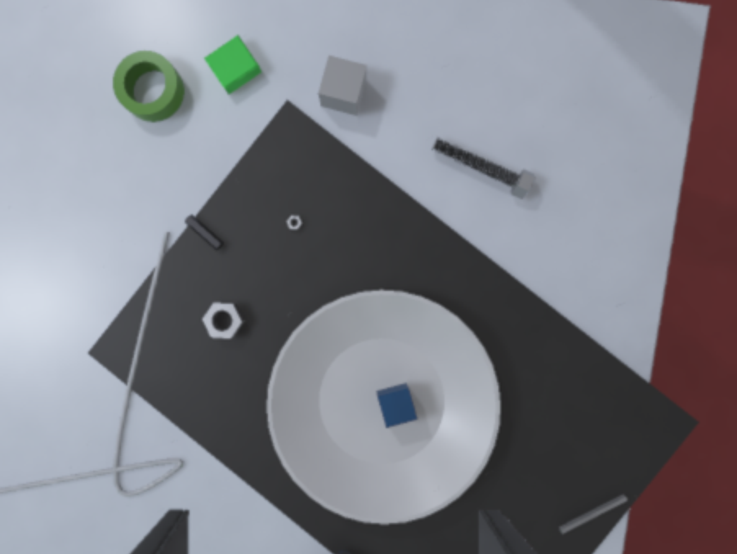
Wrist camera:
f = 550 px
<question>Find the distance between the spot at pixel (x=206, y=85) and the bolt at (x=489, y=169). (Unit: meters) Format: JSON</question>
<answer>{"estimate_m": 0.23}</answer>
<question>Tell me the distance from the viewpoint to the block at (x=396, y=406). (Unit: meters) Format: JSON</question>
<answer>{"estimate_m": 0.40}</answer>
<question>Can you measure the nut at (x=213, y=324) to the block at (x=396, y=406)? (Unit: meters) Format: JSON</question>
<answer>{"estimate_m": 0.15}</answer>
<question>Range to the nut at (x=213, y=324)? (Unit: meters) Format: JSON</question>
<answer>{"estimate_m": 0.42}</answer>
